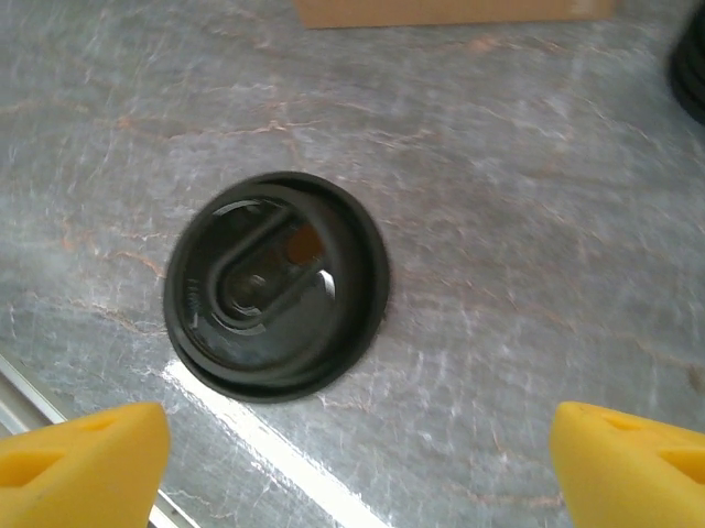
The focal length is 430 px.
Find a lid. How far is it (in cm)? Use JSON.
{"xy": [277, 286], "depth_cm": 15.1}
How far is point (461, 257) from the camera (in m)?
0.26
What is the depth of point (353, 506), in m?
0.25
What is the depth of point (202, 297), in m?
0.16
